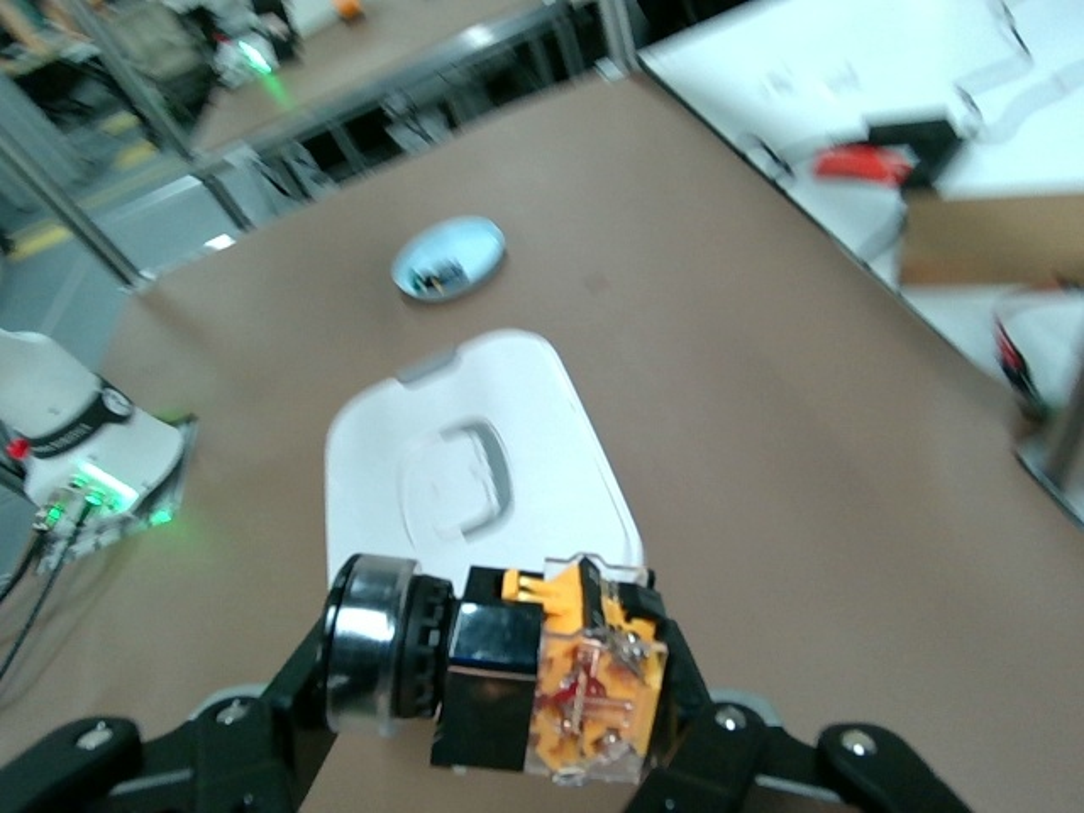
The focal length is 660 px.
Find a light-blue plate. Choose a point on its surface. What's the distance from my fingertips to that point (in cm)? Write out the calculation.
Where the fingertips would meet: at (502, 647), depth: about 16.4 cm
Light-blue plate: at (453, 254), depth: about 106.4 cm
Ahead = object depth - fingertip depth = 106.4 - 16.4 = 90.0 cm
Right of the fingertips: about -14.0 cm
Down from the fingertips: about -31.0 cm
Distance = sqrt(ahead^2 + right^2 + down^2) = sqrt(90.0^2 + (-14.0)^2 + (-31.0)^2) = 96.2 cm
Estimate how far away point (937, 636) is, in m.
0.496
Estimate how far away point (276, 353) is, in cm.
106.0
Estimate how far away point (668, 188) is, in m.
1.019
